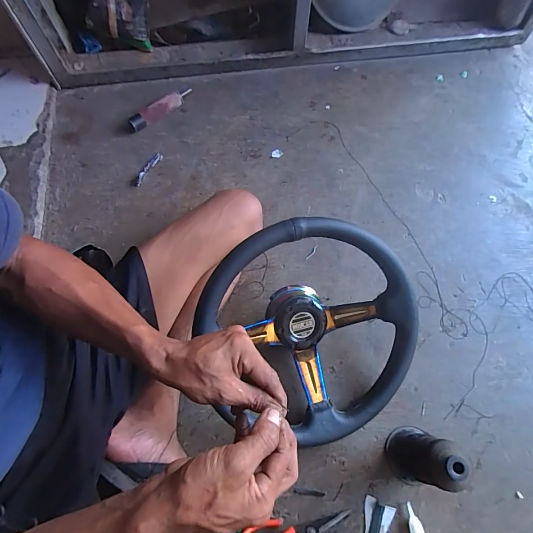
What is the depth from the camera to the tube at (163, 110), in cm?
79.7
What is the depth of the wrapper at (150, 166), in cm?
74.4
